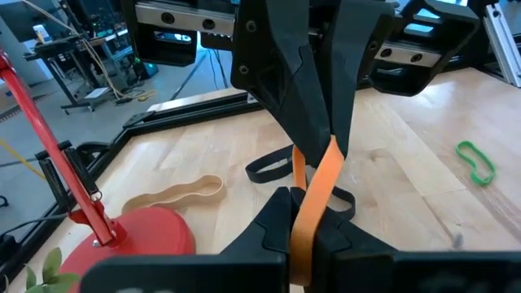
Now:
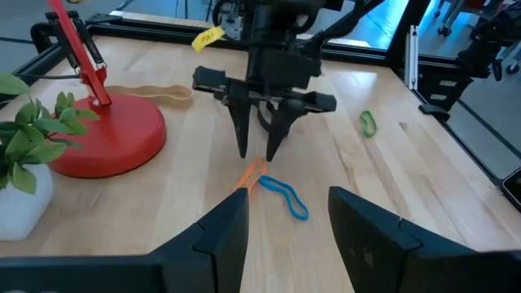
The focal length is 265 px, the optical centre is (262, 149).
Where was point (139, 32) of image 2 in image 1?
[170, 122]
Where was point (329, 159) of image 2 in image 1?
[431, 243]
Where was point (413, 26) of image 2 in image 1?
[491, 5]
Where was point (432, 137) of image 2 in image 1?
out of view
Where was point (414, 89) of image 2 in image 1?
out of view
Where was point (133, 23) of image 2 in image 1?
[166, 113]
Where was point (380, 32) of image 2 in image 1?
hidden
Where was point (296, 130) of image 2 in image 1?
[364, 201]
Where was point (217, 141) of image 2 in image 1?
hidden
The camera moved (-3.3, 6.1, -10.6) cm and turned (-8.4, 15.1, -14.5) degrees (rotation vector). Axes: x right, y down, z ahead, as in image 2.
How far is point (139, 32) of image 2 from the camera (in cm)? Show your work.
Match in image 1: (170, 122)
Lens distortion: small
Without the rotation = (170, 122) rotated by (8.4, -15.1, 14.5) degrees = (95, 39)
Disparity in x = 95 - 139 = -44 px
Pixels from centre = 95 - 262 = -167 px
Depth = (focal length × move right - pixels from centre × move ahead) / disparity = (265 × (-3.3) - (-167) × (-10.6)) / (-44) = (-874.5 - 1770.2) / (-44) = -2644.7 / (-44) = 60.1 cm
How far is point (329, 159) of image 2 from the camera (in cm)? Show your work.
Match in image 1: (431, 243)
Lens distortion: small
Without the rotation = (431, 243) rotated by (8.4, -15.1, 14.5) degrees = (322, 219)
Disparity in y = 219 - 159 = 60 px
Pixels from centre = 219 - 149 = 70 px
Depth = (focal length × move down - pixels from centre × move ahead) / disparity = (265 × 6.1 - 70 × (-10.6)) / 60 = (1616.5 - (-742)) / 60 = 2358.5 / 60 = 39.3 cm
